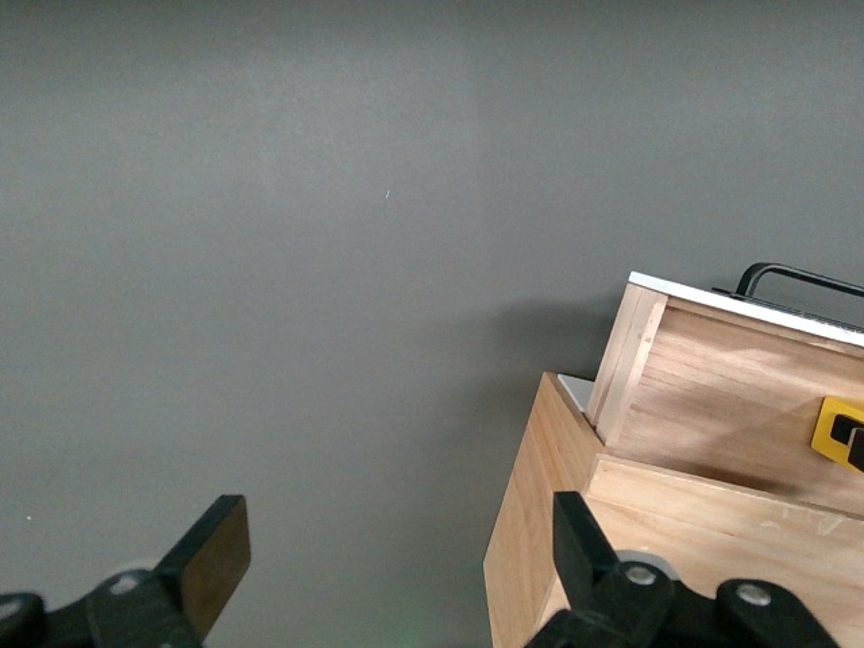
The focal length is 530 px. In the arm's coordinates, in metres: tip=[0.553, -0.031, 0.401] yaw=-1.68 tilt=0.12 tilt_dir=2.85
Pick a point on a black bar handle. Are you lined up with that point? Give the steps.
Black bar handle: at (758, 270)
Where the gripper would land: (434, 309)
Offset right in the image ≈ 0.257 m
Offset up in the image ≈ 0.051 m
Image right, in the arm's axes = (cos(yaw), sin(yaw)) = (cos(-1.68), sin(-1.68)) = (-0.109, -0.994)
Image up, in the arm's axes = (-sin(yaw), cos(yaw)) = (0.994, -0.109)
Move = offset right × image right + offset up × image up = 0.257 × (-0.109, -0.994) + 0.051 × (0.994, -0.109) = (0.023, -0.261) m
New position = tip + move = (0.553, -0.031) + (0.023, -0.261) = (0.576, -0.292) m
Distance to move = √(0.023² + (-0.261)²) = 0.262 m
Lined up (within 0.02 m)? 0.262 ≥ 0.02, so no
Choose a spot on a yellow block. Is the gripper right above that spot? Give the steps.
Yellow block: at (839, 438)
Where the gripper would land: (434, 309)
Offset right in the image ≈ 0.338 m
Offset up in the image ≈ -0.089 m
Image right, in the arm's axes = (cos(yaw), sin(yaw)) = (cos(-1.68), sin(-1.68)) = (-0.109, -0.994)
Image up, in the arm's axes = (-sin(yaw), cos(yaw)) = (0.994, -0.109)
Move = offset right × image right + offset up × image up = 0.338 × (-0.109, -0.994) + (-0.089) × (0.994, -0.109) = (-0.125, -0.326) m
New position = tip + move = (0.553, -0.031) + (-0.125, -0.326) = (0.428, -0.357) m
Distance to move = √((-0.125)² + (-0.326)²) = 0.349 m
Lined up (within 0.02 m)? 0.349 ≥ 0.02, so no
